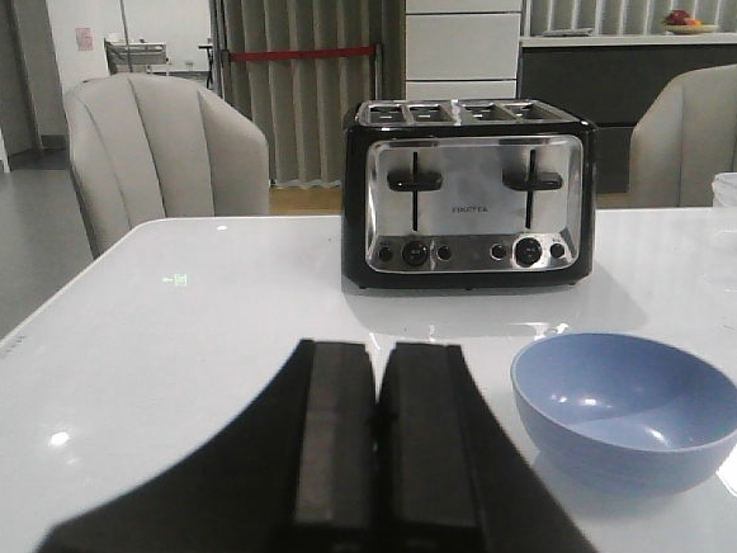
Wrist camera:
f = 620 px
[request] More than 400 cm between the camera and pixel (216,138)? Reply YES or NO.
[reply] NO
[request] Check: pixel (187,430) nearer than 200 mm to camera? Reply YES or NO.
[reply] NO
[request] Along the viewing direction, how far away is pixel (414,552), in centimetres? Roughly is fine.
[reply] Roughly 7 cm from the viewpoint.
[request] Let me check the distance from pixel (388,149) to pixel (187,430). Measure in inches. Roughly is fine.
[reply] roughly 12 in
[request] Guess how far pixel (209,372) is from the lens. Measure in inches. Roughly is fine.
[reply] Its depth is about 20 in.
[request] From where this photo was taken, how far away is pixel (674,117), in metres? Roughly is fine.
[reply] 1.58 m, roughly.
